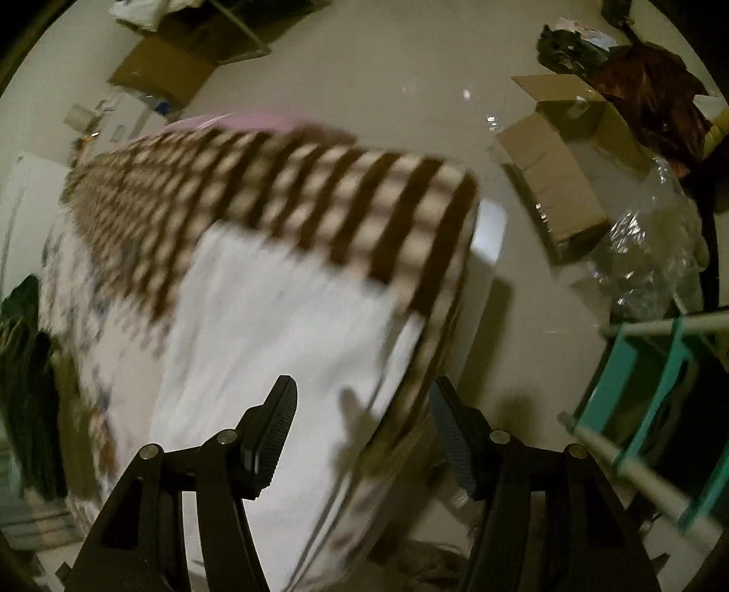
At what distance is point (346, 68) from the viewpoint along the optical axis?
2.086ft

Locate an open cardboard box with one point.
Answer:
(551,181)

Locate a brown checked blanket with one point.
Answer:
(296,181)

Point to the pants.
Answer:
[273, 318]

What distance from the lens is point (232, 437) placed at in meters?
0.070

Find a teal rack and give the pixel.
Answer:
[646, 387]
